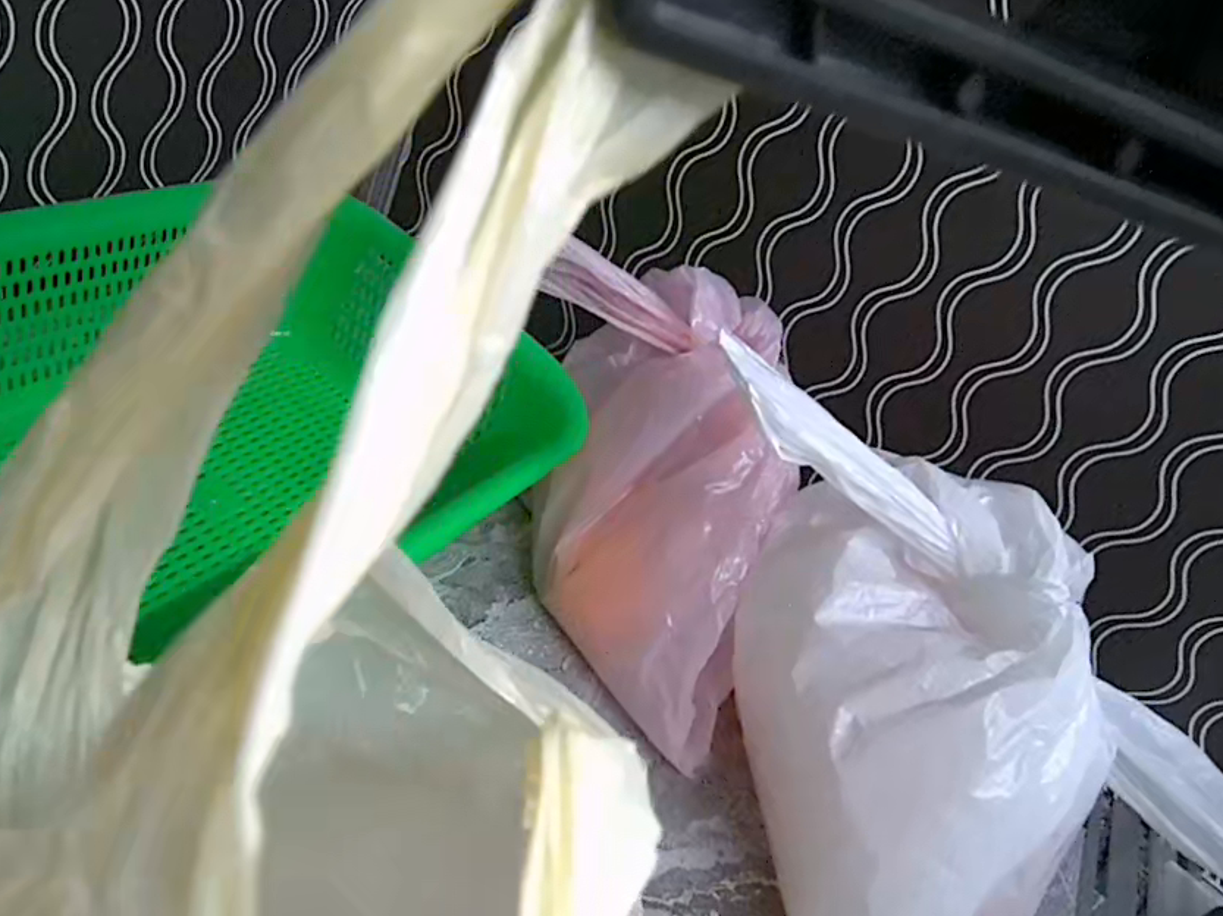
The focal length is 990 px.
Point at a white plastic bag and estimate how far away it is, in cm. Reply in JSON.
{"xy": [919, 698], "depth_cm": 44.0}
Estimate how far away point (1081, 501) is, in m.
0.656
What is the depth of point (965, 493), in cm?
48.1
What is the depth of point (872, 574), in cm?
47.7
